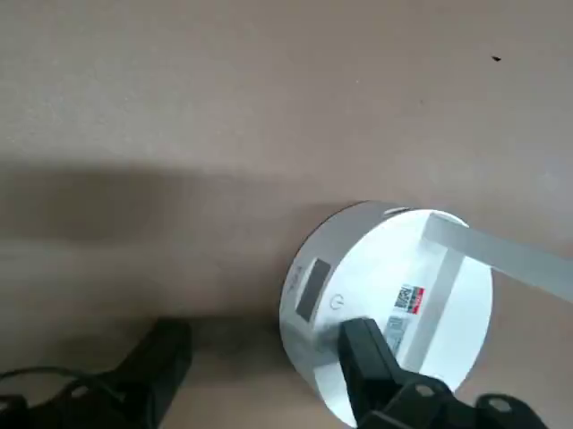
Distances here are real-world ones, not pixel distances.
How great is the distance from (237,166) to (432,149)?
0.122 meters

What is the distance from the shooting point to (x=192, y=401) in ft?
0.557

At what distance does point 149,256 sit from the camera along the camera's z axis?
0.152 meters

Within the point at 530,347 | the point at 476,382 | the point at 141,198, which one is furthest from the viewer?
the point at 530,347

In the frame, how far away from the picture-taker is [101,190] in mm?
141

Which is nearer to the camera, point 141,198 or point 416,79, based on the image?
point 141,198

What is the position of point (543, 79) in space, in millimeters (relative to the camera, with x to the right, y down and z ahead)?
(179, -98, 242)

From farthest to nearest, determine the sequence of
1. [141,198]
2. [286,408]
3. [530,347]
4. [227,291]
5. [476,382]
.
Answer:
[530,347], [476,382], [286,408], [227,291], [141,198]

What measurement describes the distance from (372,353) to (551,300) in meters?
0.252

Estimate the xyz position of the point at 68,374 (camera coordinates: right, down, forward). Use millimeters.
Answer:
(-93, 66, 145)

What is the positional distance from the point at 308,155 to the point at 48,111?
111 millimetres

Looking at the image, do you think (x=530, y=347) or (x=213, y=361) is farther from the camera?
(x=530, y=347)

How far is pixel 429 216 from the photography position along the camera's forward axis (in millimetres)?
166

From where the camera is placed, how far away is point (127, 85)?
0.456 ft

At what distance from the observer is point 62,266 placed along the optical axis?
0.139 m

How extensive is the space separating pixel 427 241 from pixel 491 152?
0.108 metres

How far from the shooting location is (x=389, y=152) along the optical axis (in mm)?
197

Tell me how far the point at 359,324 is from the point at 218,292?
6.8cm

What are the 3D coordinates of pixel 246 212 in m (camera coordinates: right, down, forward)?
(-0.021, -0.003, 0.167)

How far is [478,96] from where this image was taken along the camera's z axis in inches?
8.64

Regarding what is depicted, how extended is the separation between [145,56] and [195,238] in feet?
0.260

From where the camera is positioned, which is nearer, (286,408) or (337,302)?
(337,302)

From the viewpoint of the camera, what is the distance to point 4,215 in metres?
0.129
